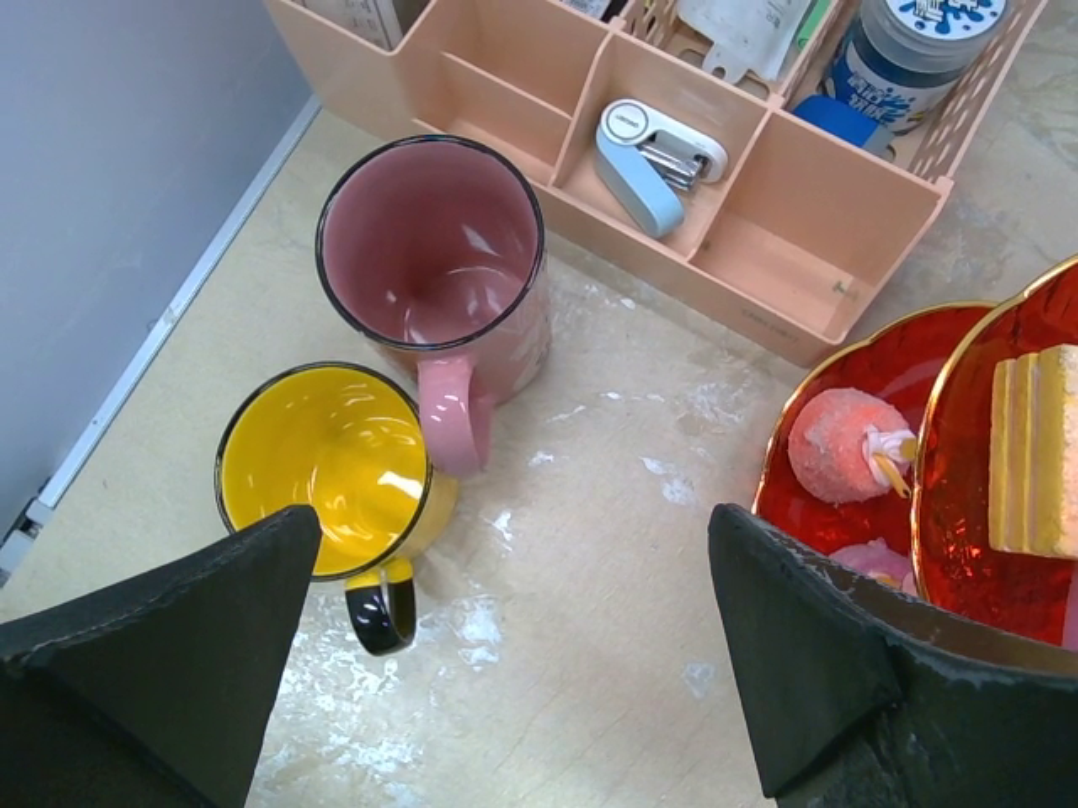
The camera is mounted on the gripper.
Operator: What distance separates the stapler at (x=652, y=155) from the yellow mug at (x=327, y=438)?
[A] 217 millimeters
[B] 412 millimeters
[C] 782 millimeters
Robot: A
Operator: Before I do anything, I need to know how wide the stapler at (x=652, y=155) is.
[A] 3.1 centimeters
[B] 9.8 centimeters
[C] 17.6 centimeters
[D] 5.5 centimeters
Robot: D
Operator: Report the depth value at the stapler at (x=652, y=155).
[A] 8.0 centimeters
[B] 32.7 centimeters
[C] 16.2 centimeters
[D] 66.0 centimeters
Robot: B
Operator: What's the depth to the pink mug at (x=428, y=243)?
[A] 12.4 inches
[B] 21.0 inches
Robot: A
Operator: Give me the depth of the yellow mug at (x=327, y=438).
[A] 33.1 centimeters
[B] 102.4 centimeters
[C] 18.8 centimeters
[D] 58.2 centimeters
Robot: A
